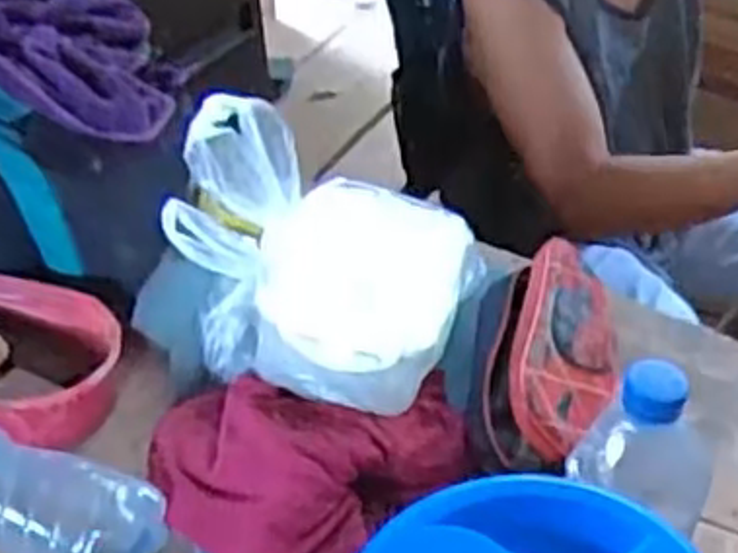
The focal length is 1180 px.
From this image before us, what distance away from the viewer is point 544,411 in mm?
808

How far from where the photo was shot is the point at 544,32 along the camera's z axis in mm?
1146

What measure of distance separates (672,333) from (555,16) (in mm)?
362

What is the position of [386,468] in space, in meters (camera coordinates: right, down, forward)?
(0.012, 0.127, 0.782)

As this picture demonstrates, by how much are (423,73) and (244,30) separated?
0.965 ft

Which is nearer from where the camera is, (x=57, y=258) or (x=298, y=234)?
(x=298, y=234)

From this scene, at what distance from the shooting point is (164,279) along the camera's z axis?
951 mm

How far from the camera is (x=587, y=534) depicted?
50.6 centimetres

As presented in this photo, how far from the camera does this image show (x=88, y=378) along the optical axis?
84.3 cm

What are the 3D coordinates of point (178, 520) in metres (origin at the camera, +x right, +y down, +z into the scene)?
(-0.123, 0.160, 0.786)

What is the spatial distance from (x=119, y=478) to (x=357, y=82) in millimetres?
1810

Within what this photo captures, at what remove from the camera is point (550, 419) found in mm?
808

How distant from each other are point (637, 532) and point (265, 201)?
1.394ft

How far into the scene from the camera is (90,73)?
92.7cm

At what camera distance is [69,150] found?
0.93m

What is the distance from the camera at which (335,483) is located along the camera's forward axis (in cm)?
76.9

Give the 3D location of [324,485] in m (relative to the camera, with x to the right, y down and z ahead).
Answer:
(-0.028, 0.135, 0.767)

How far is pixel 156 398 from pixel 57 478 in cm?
10.5

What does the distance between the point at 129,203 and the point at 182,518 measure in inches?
10.85

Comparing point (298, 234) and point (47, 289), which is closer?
point (298, 234)
